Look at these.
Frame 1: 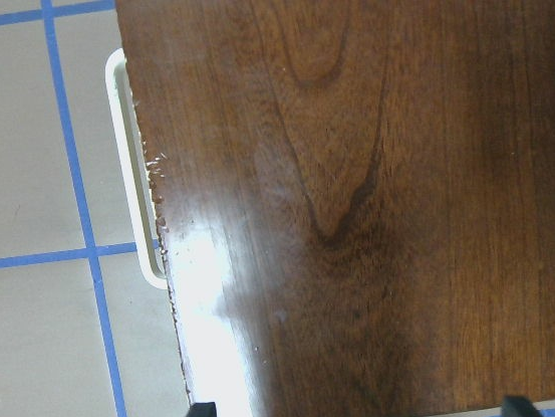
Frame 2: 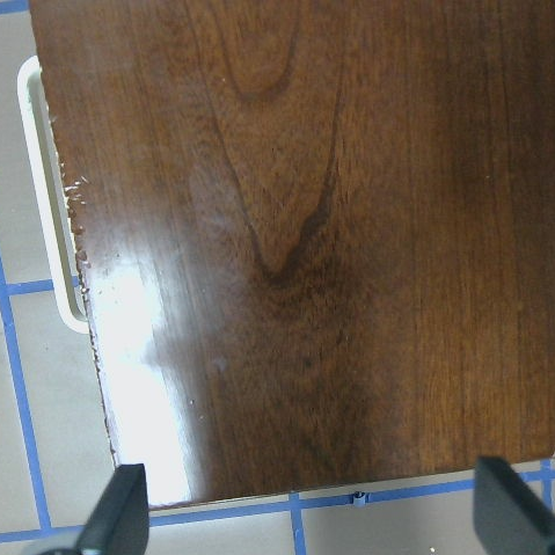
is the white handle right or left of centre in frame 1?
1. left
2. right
1

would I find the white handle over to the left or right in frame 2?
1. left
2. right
1

